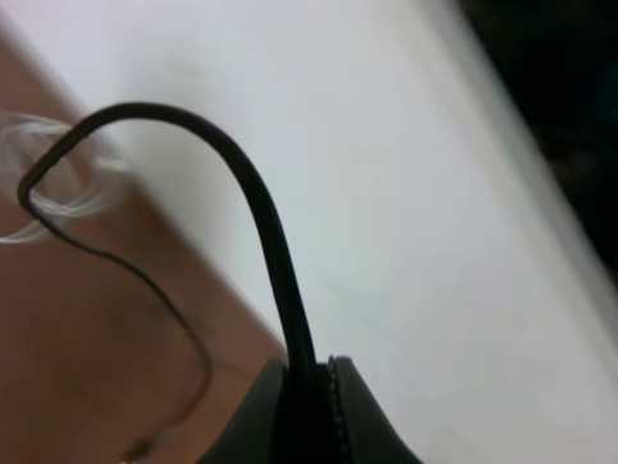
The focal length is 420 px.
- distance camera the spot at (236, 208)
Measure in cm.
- It's roughly 46.9 cm from the lens.
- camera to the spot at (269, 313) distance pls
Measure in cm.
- Somewhere near 55.3 cm.
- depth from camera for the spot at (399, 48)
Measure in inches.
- Somewhere near 12.4 in.
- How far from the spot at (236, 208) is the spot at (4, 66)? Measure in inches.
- Best guess: 11.2 in.
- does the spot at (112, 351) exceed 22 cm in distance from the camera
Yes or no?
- yes
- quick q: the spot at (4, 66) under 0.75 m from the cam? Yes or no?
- yes
